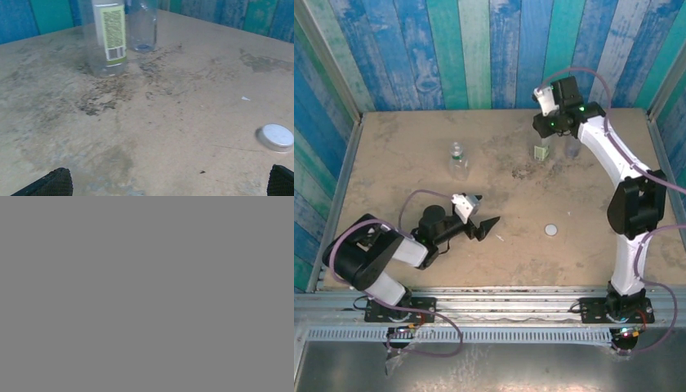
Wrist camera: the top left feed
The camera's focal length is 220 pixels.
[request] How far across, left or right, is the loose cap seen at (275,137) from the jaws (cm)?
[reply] right 13
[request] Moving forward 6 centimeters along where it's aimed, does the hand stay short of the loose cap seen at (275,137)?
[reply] Yes
